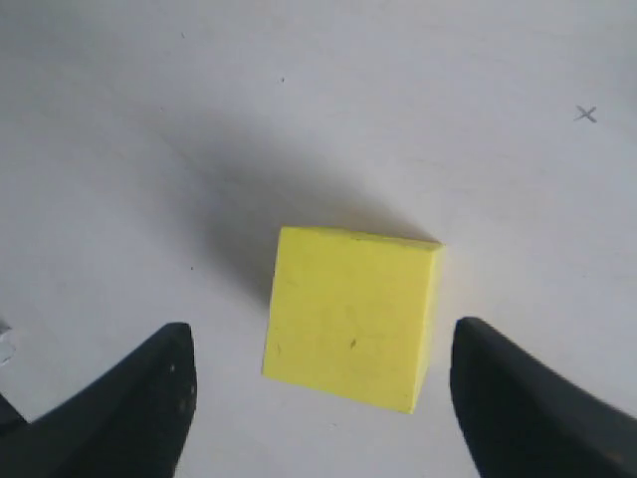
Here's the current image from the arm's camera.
Should you shift left or right to be lined up with the yellow cube at <354, 293>? right
